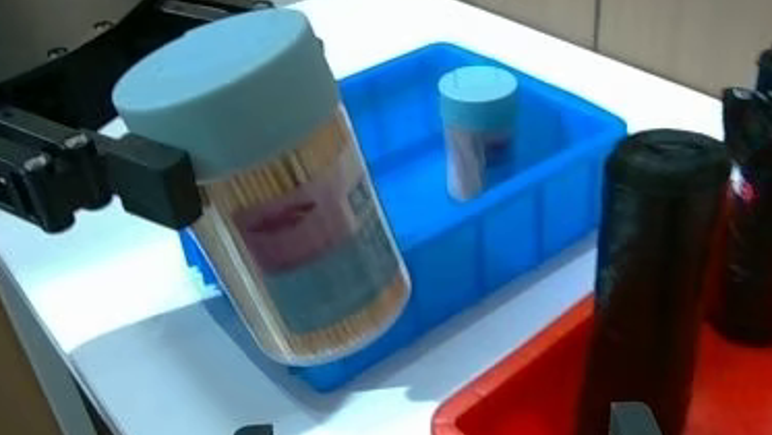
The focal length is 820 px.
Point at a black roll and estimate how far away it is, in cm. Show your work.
Pixel: (665, 177)
Opposite edges: (595, 296), (703, 315)
Apparent size = √((703 - 595)² + (315 - 296)²) = 110 px
True size ≈ 4.0 cm
Depth = focal length × true size / apparent size = 820 × 4.0 / 110 = 29.8 cm
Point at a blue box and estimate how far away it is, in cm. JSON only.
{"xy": [462, 249], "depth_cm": 43.2}
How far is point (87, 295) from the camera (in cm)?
49.5
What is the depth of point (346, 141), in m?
0.20
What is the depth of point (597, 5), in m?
0.71
